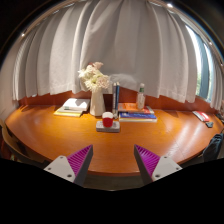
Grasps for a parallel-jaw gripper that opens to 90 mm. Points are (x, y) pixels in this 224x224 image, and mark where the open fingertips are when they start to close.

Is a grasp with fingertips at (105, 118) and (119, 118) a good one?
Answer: No

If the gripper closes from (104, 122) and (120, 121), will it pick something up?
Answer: No

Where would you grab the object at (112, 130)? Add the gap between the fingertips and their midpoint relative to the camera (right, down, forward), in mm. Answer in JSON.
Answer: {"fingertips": [[100, 118], [114, 118]], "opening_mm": 79, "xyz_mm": [-26, 38, 500]}

